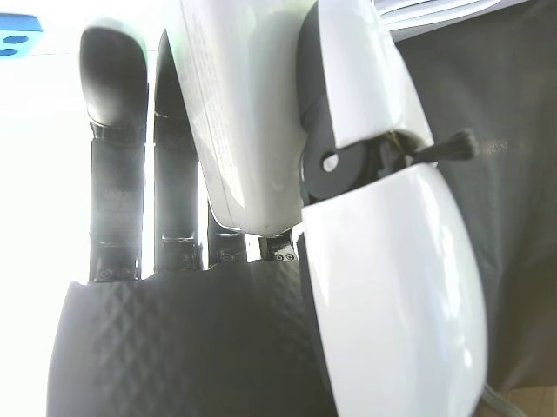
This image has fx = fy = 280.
how far is the spot at (506, 269) from the spot at (495, 383) in real life -> 462 millimeters
what's the real distance the spot at (537, 244) to the spot at (534, 322) -> 249 millimeters
Check: the spot at (506, 269) nearer than 500 millimeters to camera? Write 1 for yes and 0 for no. -> 0
Of the spot at (495, 383) and the spot at (542, 261), which has the smaller depth? -> the spot at (542, 261)
Say the depth of the spot at (414, 62). -> 573 millimeters
Looking at this photo, what's the depth of the spot at (519, 393)? -> 806 millimeters
